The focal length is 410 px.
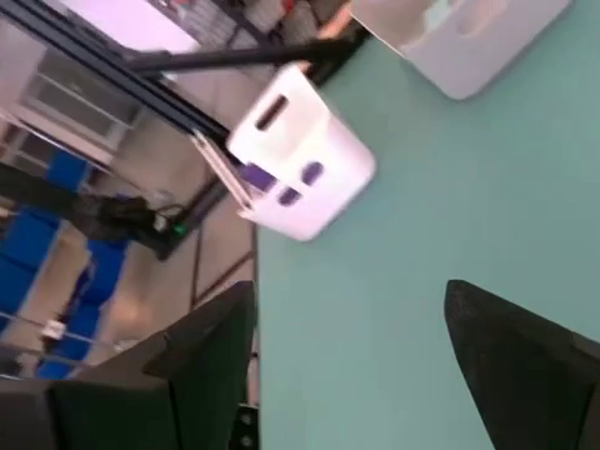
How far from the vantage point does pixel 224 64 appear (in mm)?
530

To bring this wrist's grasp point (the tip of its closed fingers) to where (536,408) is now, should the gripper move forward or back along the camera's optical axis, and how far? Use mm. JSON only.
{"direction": "back", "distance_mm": 40}

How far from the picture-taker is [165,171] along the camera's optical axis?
4113 millimetres

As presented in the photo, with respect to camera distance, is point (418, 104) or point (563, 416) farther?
point (418, 104)

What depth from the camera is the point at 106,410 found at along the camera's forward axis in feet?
0.14

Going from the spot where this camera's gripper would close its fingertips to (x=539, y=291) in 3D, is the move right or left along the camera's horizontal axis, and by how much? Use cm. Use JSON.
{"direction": "right", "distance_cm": 12.8}

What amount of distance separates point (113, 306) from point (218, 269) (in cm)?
134.8

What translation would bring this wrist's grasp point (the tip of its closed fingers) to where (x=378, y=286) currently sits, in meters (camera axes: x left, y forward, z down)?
(-0.051, 0.222, 0.032)

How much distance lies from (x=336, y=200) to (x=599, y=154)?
0.717 ft

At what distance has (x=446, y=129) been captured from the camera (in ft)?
1.15

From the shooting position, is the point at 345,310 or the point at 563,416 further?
the point at 345,310

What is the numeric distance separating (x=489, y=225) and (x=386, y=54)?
28.9cm

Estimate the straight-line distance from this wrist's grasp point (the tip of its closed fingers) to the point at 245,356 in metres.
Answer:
0.03

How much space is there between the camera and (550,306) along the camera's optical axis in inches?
8.86

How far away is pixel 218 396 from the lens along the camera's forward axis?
0.07 m

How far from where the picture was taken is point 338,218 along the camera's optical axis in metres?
0.41

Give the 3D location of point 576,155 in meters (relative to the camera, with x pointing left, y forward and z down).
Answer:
(-0.176, 0.251, -0.044)

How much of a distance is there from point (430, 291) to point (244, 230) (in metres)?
2.00

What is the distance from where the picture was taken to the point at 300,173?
0.37 meters

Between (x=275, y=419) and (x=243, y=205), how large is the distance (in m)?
0.30

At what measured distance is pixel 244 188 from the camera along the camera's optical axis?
56.9cm

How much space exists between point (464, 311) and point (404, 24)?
0.45 metres

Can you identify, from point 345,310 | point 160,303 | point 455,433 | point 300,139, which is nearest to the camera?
point 455,433

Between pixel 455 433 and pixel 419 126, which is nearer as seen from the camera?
pixel 455 433

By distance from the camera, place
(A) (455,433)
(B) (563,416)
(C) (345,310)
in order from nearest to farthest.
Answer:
(B) (563,416) < (A) (455,433) < (C) (345,310)

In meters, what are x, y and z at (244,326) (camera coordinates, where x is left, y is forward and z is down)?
(0.012, 0.090, 0.023)

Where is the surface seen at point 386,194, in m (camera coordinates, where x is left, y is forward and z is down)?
(-0.080, 0.373, -0.028)
